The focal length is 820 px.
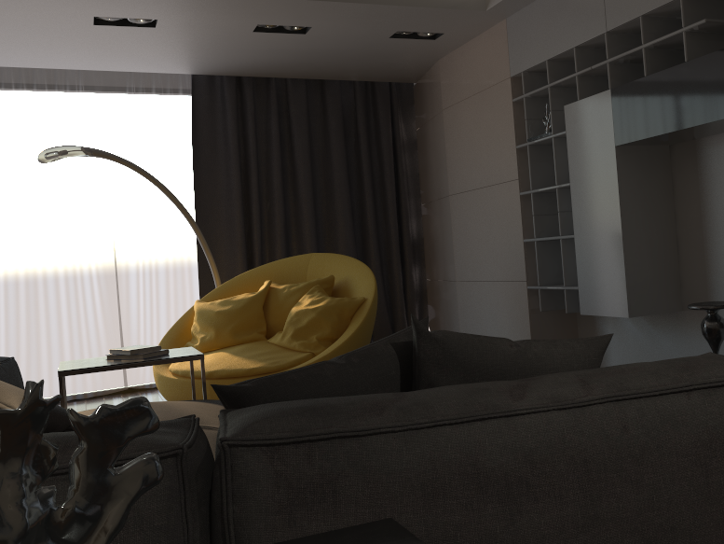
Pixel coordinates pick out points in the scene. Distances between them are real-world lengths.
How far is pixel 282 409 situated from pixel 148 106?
6115mm

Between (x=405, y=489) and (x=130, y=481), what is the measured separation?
55cm

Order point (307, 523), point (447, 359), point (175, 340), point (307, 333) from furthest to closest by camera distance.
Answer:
point (175, 340), point (307, 333), point (447, 359), point (307, 523)

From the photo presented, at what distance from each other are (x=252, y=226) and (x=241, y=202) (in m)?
0.22

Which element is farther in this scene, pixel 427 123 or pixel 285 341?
pixel 427 123

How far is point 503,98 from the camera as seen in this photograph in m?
5.59

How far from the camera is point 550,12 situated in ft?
16.2

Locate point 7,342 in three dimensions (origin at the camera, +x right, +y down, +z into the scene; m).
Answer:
(-2.67, 0.53, 6.66)

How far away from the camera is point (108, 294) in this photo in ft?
22.7

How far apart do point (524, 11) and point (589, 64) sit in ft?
2.44

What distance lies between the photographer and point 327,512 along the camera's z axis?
4.32ft

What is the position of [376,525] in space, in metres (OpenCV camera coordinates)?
(0.02, 0.36, 1.18)

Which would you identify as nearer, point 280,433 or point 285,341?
point 280,433

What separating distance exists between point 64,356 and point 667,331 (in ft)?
15.1

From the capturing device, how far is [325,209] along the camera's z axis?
7359 millimetres

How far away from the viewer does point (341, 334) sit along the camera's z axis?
5.04 m

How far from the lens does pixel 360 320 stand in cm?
490

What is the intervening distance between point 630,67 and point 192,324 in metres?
3.28

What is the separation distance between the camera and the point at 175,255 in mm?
7138

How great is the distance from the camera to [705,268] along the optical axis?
4.33m

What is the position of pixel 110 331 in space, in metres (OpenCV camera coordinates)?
(-2.00, 0.47, 6.92)

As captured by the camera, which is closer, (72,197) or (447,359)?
(447,359)

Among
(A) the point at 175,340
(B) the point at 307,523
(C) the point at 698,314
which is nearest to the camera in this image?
(B) the point at 307,523
